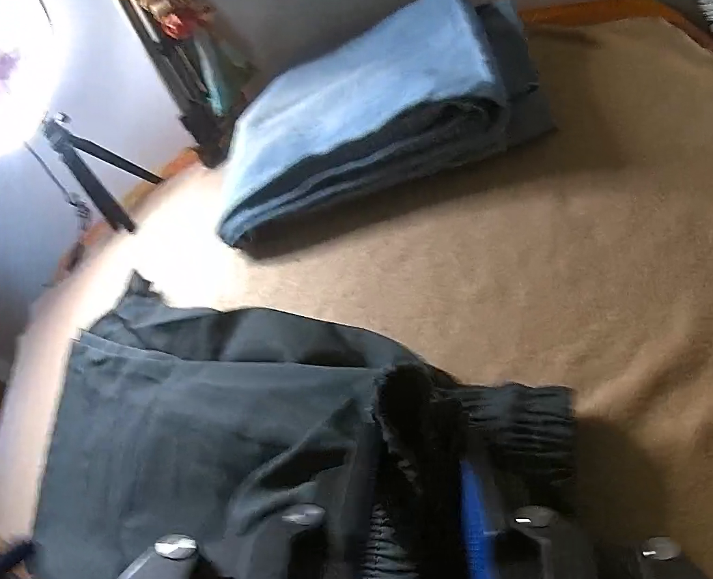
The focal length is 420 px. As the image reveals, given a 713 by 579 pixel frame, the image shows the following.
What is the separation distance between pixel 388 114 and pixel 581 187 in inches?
4.59

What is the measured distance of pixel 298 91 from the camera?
1.183 feet

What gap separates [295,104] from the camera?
1.135ft

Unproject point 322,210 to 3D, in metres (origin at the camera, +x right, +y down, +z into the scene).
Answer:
(-0.025, -0.056, 0.294)

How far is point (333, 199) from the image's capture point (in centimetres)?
26.6

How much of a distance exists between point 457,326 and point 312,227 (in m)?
0.139

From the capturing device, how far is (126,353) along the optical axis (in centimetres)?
32.9

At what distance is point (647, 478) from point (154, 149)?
2.219ft

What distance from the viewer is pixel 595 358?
5.87 inches

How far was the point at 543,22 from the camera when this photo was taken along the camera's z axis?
335 millimetres

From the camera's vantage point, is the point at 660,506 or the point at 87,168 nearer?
the point at 660,506

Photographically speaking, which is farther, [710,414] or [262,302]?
[262,302]

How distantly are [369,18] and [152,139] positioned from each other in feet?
1.167

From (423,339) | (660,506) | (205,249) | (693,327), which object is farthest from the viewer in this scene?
(205,249)

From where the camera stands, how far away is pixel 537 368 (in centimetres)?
15.9

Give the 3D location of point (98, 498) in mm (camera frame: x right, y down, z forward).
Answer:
(-224, 167, 274)

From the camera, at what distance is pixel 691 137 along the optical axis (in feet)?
0.592
